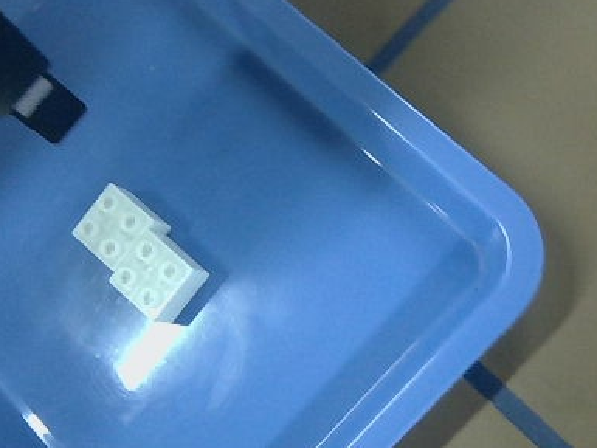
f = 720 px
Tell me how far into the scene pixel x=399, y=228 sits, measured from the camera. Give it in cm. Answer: Somewhere near 33.0 centimeters.
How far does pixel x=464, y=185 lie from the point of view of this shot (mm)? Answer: It's roughly 297 millimeters from the lens.
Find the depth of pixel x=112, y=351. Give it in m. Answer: Roughly 0.362 meters from the viewpoint.
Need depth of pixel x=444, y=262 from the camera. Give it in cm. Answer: Roughly 32.1 centimeters from the viewpoint.
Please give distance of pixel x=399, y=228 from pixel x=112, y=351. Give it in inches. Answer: approx 6.1 inches
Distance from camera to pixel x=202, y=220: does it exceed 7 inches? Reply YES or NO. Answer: YES
